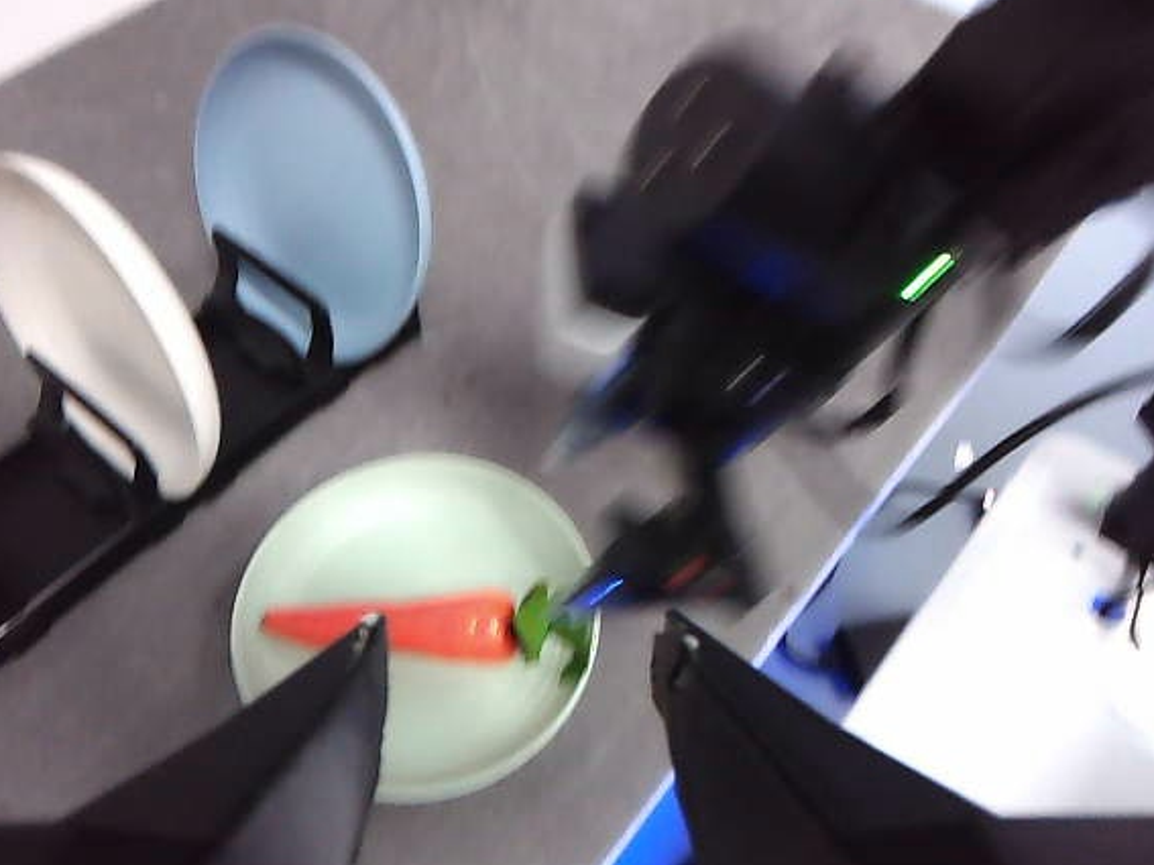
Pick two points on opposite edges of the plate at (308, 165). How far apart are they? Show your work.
Real size ≈ 18.8 cm
Edge pixels: (214, 73), (419, 282)
Size in pixels = √((419 - 214)² + (282 - 73)²) = 293 px
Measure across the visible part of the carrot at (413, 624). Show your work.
Real size ≈ 13.5 cm
Edge pixels: (263, 624), (511, 624)
Size in pixels = 511 - 263 = 248 px
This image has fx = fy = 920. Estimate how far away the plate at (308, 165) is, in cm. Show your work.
Depth = focal length × real size / size in pixels = 920 × 18.8 / 293 = 59.0 cm
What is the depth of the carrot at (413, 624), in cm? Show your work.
Depth = focal length × real size / size in pixels = 920 × 13.5 / 248 = 50.1 cm
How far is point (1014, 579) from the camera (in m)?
0.544
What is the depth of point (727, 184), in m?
0.280
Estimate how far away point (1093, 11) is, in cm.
25.8
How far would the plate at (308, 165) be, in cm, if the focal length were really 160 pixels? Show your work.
Depth = focal length × real size / size in pixels = 160 × 18.8 / 293 = 10.3 cm
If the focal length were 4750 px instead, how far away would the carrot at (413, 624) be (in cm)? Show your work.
Depth = focal length × real size / size in pixels = 4750 × 13.5 / 248 = 258.6 cm
